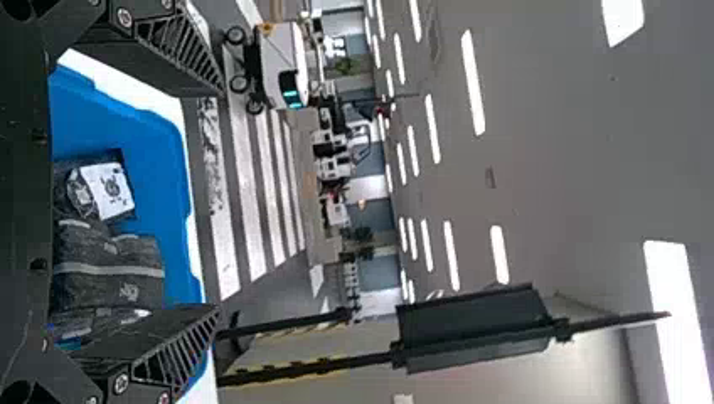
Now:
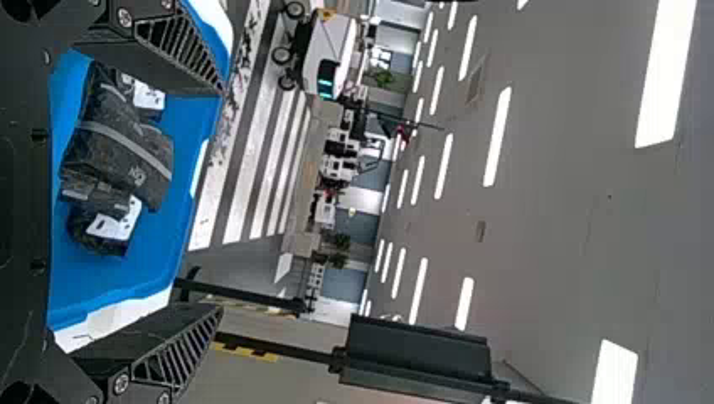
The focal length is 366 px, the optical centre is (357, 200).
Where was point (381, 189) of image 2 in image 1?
[381, 171]
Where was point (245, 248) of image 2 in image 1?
[274, 276]
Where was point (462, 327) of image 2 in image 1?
[505, 278]
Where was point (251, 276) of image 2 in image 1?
[291, 299]
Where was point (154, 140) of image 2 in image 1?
[132, 249]
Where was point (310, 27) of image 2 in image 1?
[257, 46]
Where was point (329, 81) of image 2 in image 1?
[293, 91]
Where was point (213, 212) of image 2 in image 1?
[231, 256]
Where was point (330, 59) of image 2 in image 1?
[287, 70]
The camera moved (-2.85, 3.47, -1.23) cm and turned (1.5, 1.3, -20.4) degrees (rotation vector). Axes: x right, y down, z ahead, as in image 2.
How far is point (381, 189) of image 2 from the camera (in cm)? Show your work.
In image 1: (381, 171)
Lens distortion: small
Without the rotation = (381, 171) rotated by (-1.5, -1.3, 20.4) degrees = (380, 189)
Shift in x = 380 − 381 = -1 px, too small to triangulate
Depth by eye ≈ 1293.2 cm
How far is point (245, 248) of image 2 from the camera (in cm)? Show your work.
In image 1: (274, 276)
Lens distortion: small
Without the rotation = (274, 276) rotated by (-1.5, -1.3, 20.4) degrees = (242, 251)
Shift in x = 242 − 245 = -3 px, too small to triangulate
Depth by eye ≈ 412.8 cm
